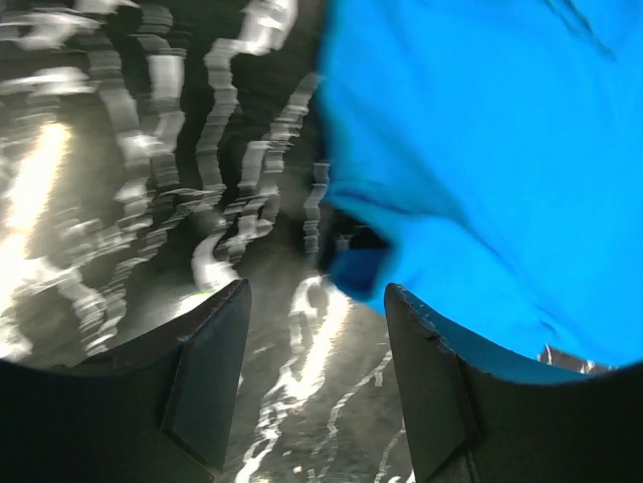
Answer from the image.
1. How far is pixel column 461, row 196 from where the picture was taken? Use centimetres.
Maybe 22.8 centimetres.
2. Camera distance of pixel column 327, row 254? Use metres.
0.209 metres.
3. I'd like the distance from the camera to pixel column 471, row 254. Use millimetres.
Looks like 223 millimetres.
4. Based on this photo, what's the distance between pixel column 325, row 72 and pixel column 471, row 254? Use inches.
Straight line: 5.0 inches.
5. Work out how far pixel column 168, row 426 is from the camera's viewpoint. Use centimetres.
Somewhere near 7.3 centimetres.
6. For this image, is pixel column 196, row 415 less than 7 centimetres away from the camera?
no
